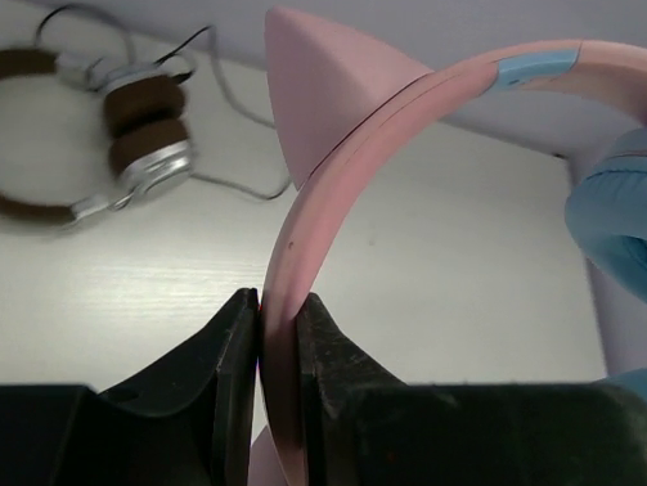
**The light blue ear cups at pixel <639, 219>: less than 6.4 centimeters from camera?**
No

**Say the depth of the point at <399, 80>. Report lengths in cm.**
Relative to the camera, the point at <399, 80> sits at a depth of 12.7 centimeters.

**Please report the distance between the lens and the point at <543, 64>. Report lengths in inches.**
The point at <543, 64> lies at roughly 5.1 inches from the camera.

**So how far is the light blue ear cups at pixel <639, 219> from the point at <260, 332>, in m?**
Going straight from the light blue ear cups at pixel <639, 219> to the point at <260, 332> covers 0.109 meters.

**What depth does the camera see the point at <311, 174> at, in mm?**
From where the picture was taken, the point at <311, 174> is about 131 millimeters away.

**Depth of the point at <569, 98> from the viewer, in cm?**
From the viewpoint of this photo, the point at <569, 98> is 71.3 centimeters away.

